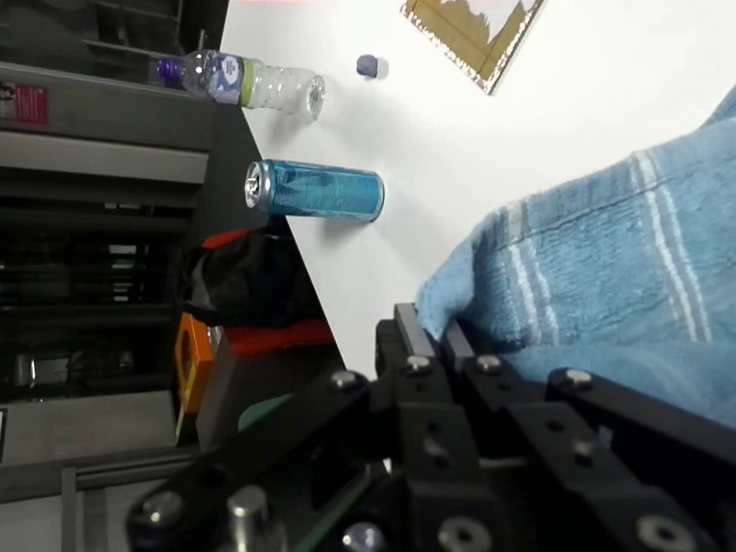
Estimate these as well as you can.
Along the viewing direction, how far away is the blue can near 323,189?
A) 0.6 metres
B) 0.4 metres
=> A)
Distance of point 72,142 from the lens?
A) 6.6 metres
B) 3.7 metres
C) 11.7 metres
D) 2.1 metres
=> B)
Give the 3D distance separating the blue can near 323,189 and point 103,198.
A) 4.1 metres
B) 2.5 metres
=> A)
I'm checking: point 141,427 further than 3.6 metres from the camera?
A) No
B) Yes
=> A)
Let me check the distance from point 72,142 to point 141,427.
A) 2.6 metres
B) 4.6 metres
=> A)
